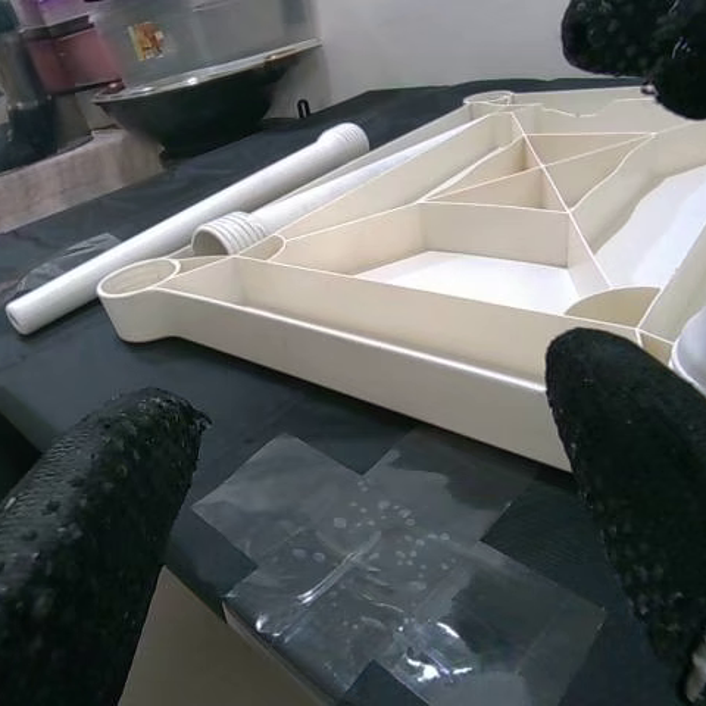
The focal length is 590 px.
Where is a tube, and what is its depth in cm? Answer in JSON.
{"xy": [339, 146], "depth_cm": 57.2}
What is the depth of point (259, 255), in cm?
39.0
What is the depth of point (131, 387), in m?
0.345
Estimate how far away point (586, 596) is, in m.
0.180
